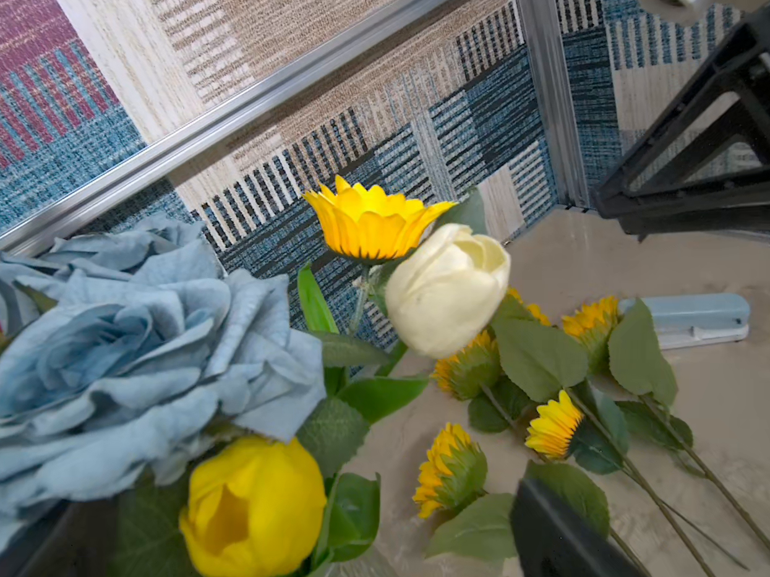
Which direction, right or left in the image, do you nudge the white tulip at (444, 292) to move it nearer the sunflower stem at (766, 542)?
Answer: Right
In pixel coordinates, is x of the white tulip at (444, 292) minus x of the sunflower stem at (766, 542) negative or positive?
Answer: Negative
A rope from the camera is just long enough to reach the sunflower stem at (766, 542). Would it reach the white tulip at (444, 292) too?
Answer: Yes
